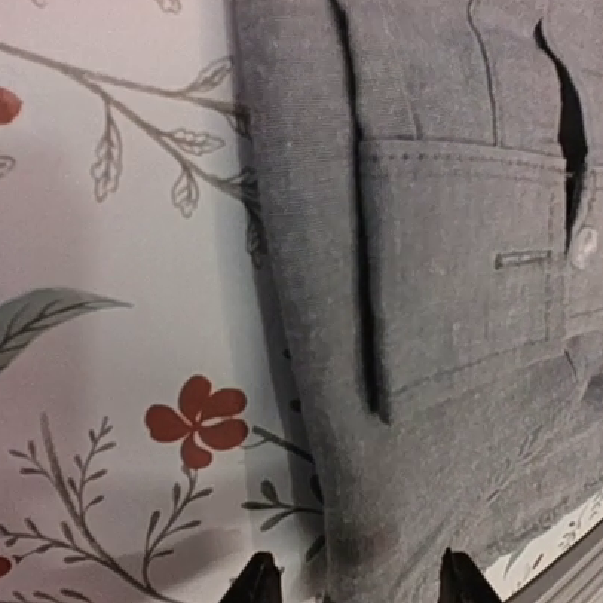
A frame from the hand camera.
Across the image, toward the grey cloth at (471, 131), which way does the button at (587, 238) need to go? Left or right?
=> left
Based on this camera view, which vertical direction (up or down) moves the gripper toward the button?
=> up
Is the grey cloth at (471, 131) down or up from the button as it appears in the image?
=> up
